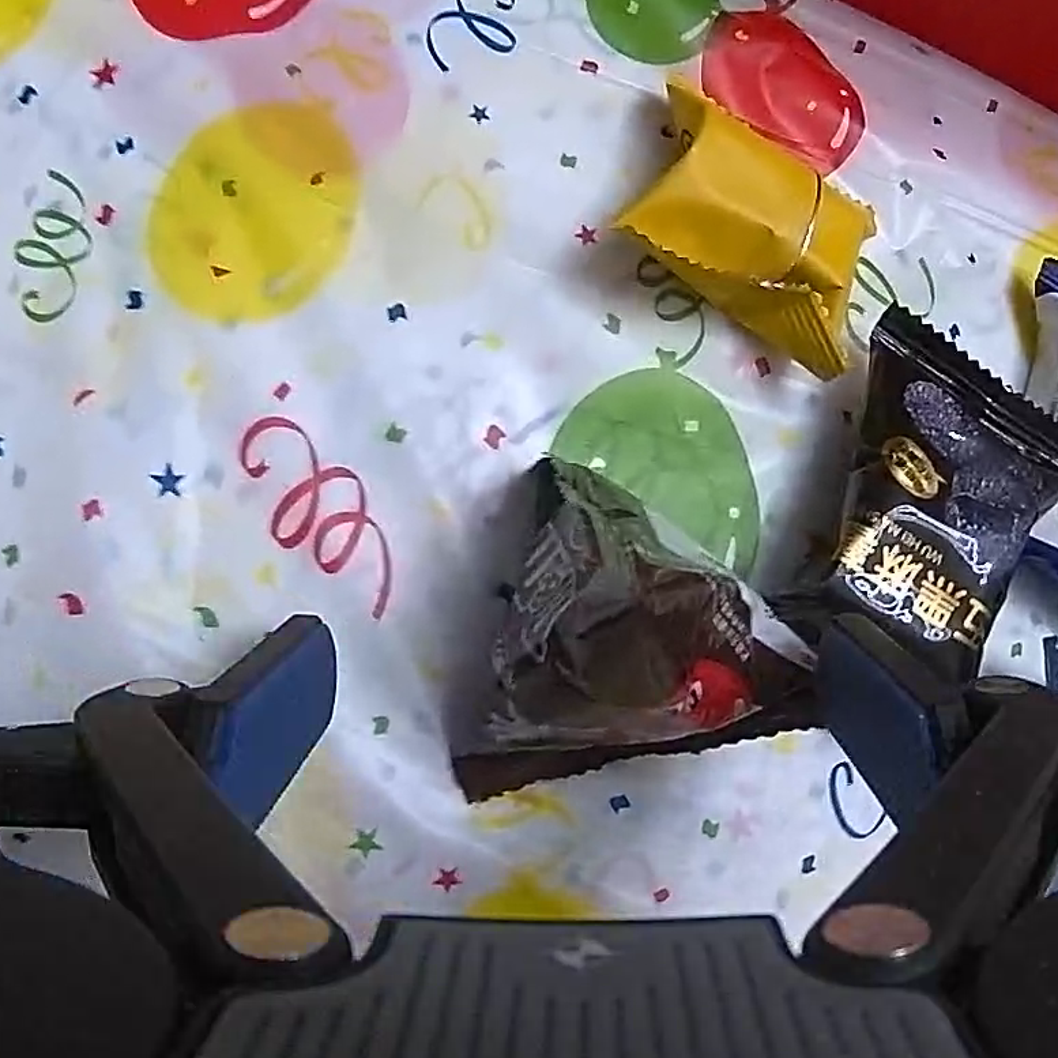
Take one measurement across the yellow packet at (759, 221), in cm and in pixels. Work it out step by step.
Real size ≈ 3.5 cm
Endpoints: (707, 302), (802, 157)
Size in the image = √((802 - 707)² + (302 - 157)²) = 173 px
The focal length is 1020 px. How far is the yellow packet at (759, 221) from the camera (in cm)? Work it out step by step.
Distance from the camera = focal length · real size / size in the image = 1020 · 3.5 / 173 = 20.6 cm
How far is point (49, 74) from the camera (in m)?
0.18
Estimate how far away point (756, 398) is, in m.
0.20
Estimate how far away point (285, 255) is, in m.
0.18
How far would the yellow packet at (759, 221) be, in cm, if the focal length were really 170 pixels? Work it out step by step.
Distance from the camera = focal length · real size / size in the image = 170 · 3.5 / 173 = 3.4 cm
